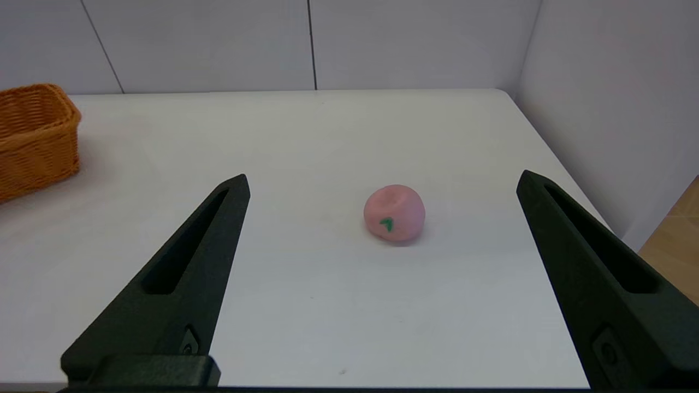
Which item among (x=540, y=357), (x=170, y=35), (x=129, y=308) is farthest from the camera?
(x=170, y=35)

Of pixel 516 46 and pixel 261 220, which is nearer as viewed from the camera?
pixel 261 220

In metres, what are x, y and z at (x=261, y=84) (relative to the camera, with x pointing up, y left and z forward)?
(0.227, 0.102, 0.640)

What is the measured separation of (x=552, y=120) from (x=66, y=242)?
0.694m

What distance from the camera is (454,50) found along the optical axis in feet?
1.940

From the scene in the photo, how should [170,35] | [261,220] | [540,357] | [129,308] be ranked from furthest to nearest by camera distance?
[170,35], [261,220], [540,357], [129,308]

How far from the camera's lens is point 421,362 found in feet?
0.926

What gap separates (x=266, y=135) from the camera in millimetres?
538

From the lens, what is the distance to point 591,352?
79 mm

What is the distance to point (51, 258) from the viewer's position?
367 mm

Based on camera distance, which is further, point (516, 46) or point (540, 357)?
point (516, 46)

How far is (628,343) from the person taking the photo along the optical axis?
6.8cm

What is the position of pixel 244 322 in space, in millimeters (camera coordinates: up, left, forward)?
(-101, 65, 312)

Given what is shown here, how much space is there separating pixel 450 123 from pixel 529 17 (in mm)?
223

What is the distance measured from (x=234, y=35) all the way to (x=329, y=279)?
0.459 m

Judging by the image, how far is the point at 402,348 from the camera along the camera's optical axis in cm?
29.2

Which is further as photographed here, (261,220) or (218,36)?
(218,36)

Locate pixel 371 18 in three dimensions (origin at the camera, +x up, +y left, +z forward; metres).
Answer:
(0.310, -0.087, 0.561)

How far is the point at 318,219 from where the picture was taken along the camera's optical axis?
15.87 inches

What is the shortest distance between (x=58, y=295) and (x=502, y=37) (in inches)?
28.62

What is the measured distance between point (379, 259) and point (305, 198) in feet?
0.399

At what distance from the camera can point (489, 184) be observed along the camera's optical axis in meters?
0.444

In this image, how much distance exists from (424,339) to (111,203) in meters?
0.394
